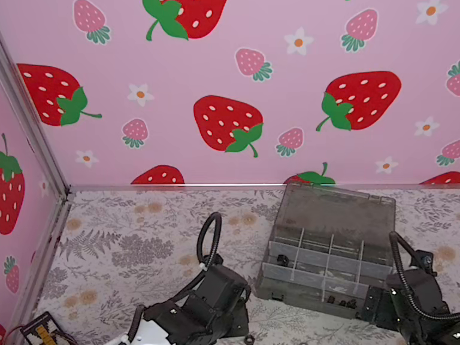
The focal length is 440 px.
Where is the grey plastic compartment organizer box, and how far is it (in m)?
(333, 235), 1.149 m
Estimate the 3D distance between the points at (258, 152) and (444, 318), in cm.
69.7
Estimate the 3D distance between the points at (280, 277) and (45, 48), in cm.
72.4
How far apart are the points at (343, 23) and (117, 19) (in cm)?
47.6
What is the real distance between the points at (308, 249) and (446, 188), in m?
0.48
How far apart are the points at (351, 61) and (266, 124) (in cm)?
25.2
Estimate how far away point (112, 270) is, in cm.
106.2
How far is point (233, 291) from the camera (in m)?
0.66
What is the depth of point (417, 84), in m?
1.03
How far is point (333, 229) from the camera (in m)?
1.14
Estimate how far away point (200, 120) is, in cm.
110.7
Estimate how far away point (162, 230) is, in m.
1.14
